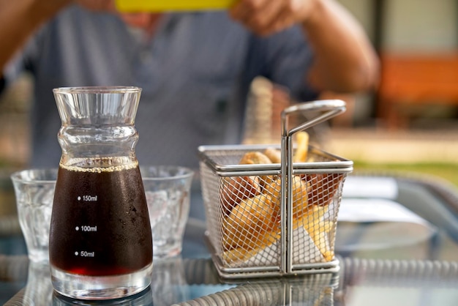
<question>How far is the wire fry basket at (274, 204) from me, looking through this camera?</question>
<answer>624 mm.</answer>
<question>Given 800 mm, is the golden fried snack at (249, 222) nearer the camera than that?</question>
<answer>Yes.</answer>
<question>what depth is the glass carafe at (99, 198) at</question>
<answer>575 mm.</answer>
<question>Tell me the distance between the camera and the gray t-shirt at (166, 76).</question>
<answer>1328 mm.</answer>
<question>Straight-line distance, the metal basket handle at (287, 164) to the wire fry basket at (274, 204)?</question>
<answer>32 mm.</answer>
<question>Along the camera's depth axis, how much farther is the point at (226, 128) than the point at (156, 217)?</question>
<answer>699 mm.</answer>
